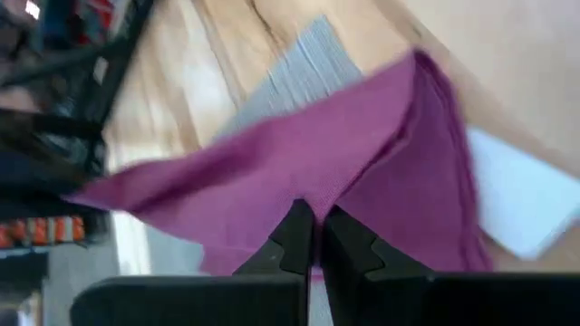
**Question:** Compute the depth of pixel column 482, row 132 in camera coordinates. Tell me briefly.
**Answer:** Around 12.9 cm.

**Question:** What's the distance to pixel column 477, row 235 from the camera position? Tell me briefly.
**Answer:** Close to 12.6 cm.

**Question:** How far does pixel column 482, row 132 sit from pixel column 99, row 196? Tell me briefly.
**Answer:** 22.6 cm

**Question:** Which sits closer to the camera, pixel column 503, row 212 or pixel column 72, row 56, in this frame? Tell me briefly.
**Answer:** The nearer one is pixel column 503, row 212.

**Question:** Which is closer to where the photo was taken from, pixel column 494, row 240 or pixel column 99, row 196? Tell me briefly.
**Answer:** That would be pixel column 494, row 240.

